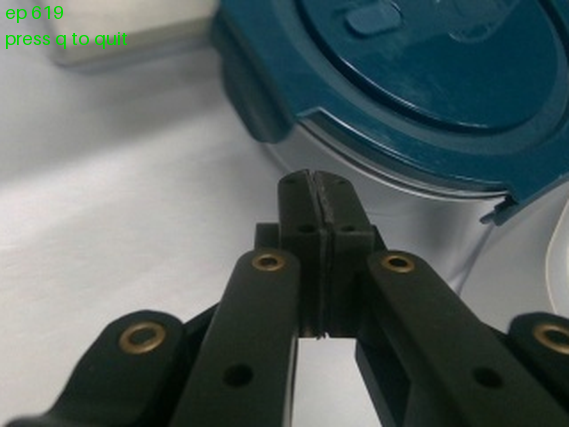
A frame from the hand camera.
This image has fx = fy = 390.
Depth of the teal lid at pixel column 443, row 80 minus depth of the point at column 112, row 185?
-1.0 inches
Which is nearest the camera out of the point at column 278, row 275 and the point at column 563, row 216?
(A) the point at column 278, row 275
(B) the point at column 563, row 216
A
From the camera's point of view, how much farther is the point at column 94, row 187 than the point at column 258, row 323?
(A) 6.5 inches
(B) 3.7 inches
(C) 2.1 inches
B
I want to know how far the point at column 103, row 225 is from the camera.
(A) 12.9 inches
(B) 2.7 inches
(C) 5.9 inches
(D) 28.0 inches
C
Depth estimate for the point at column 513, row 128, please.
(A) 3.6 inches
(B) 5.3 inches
B
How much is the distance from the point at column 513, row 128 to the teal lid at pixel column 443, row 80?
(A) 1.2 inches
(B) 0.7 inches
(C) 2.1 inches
A
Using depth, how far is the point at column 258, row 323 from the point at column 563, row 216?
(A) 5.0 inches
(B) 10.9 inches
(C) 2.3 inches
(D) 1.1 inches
A
